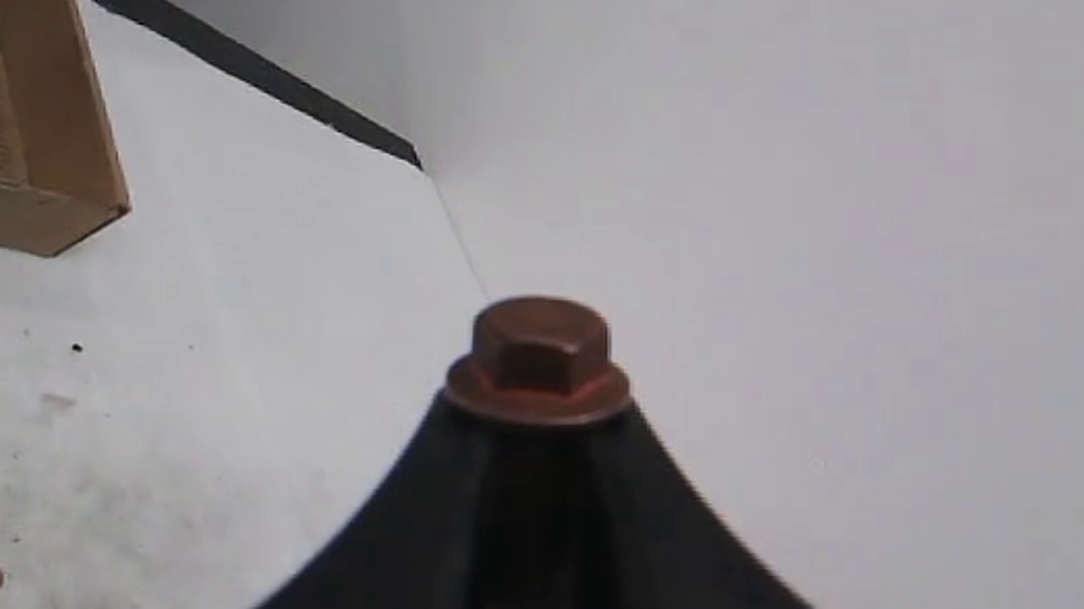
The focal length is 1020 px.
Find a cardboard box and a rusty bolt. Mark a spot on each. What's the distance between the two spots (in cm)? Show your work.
Cardboard box: at (44, 143), depth: about 44.3 cm
Rusty bolt: at (537, 367), depth: about 10.8 cm
Difference across the image: about 20.8 cm
Depth difference = 44.3 - 10.8 = 33.5 cm
Straight-line distance = sqrt(difference across the image^2 + depth difference^2) = sqrt(20.8^2 + 33.5^2) = 39.4 cm
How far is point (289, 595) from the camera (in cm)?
7.5
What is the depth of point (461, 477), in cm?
9.5
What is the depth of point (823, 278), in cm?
73.5
